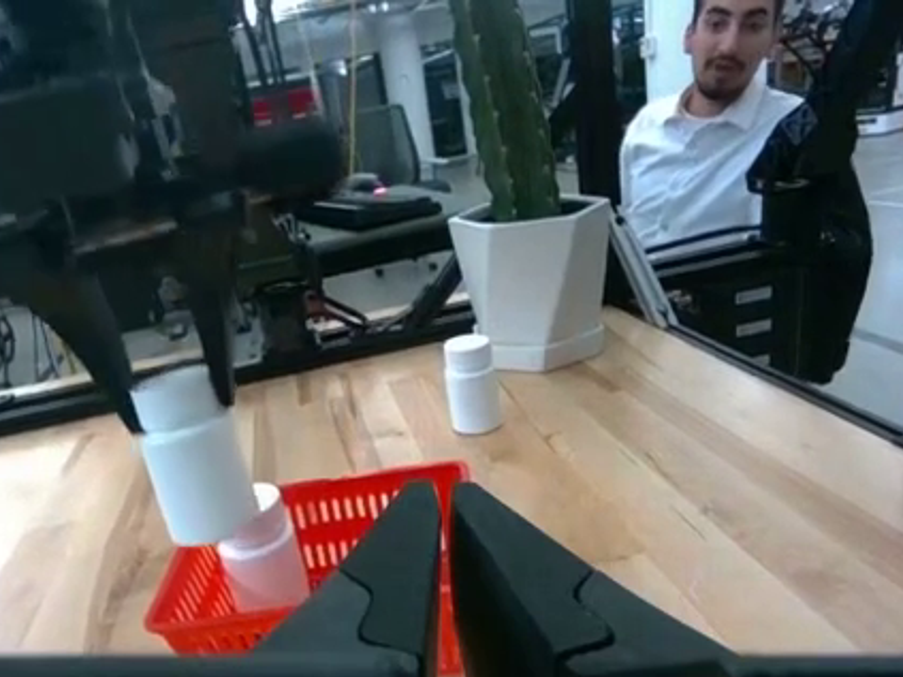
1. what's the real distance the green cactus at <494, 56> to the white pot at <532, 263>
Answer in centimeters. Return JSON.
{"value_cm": 17.8}
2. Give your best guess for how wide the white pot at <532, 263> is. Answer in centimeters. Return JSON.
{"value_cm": 11.4}
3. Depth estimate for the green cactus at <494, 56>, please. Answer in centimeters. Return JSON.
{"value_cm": 58.1}
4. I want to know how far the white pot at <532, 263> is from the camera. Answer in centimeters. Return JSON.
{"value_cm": 58.3}
